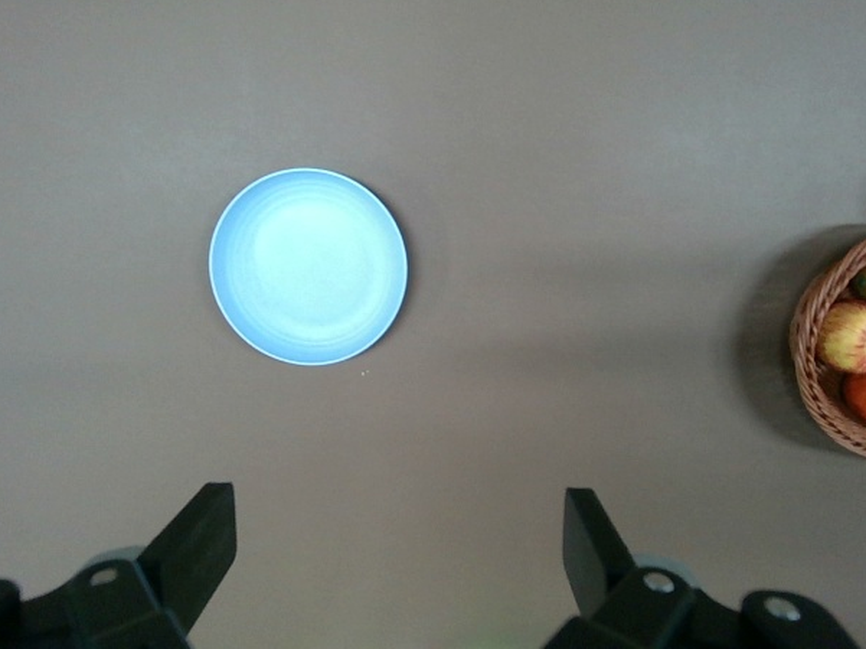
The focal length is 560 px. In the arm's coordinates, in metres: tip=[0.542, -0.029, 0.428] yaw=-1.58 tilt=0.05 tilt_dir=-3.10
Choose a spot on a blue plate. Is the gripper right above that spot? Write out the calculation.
Blue plate: at (307, 264)
Where the gripper would land: (424, 312)
Offset right in the picture ≈ -0.118 m
Offset up in the picture ≈ 0.053 m
Picture right, in the arm's axes = (cos(yaw), sin(yaw)) = (cos(-1.58), sin(-1.58)) = (-0.009, -1.000)
Picture up, in the arm's axes = (-sin(yaw), cos(yaw)) = (1.000, -0.009)
Move = offset right × picture right + offset up × picture up = -0.118 × (-0.009, -1.000) + 0.053 × (1.000, -0.009) = (0.054, 0.118) m
New position = tip + move = (0.542, -0.029) + (0.054, 0.118) = (0.596, 0.089) m
Distance to move = √(0.054² + 0.118²) = 0.130 m
Lined up (within 0.02 m)? 0.130 ≥ 0.02, so no
